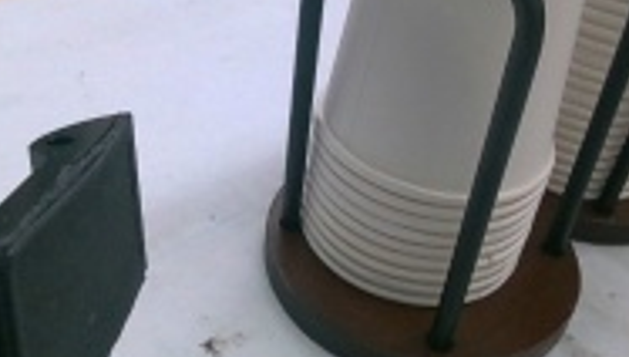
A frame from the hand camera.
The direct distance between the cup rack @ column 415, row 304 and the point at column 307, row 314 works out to 0.033 metres.
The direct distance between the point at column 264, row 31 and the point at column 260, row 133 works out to 0.095 metres.
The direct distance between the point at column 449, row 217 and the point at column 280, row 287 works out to 0.059 metres.
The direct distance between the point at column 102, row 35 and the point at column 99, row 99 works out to 0.059 metres.
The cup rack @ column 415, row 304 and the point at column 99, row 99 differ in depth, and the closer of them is the cup rack @ column 415, row 304.
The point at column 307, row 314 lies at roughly 0.222 metres from the camera.
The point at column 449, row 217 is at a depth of 0.203 metres.
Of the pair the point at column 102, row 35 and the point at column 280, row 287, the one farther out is the point at column 102, row 35.
